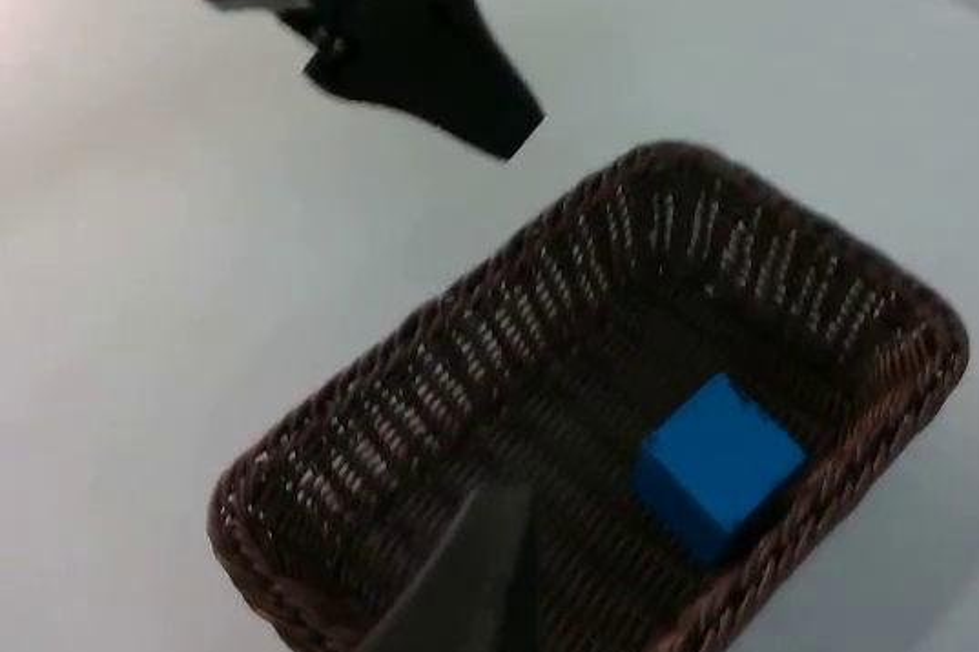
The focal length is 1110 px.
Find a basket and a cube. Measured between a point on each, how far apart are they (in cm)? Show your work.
Basket: pixel (365, 410), depth: about 48.0 cm
Cube: pixel (722, 459), depth: about 45.2 cm
Gap in the image plane: about 15.2 cm
Depth gap = 48.0 - 45.2 = 2.8 cm
Total distance = sqrt(gap in the image plane^2 + depth gap^2) = sqrt(15.2^2 + 2.8^2) = 15.5 cm
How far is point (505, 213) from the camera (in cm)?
61.8
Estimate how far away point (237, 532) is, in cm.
43.1
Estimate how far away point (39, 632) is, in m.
0.476
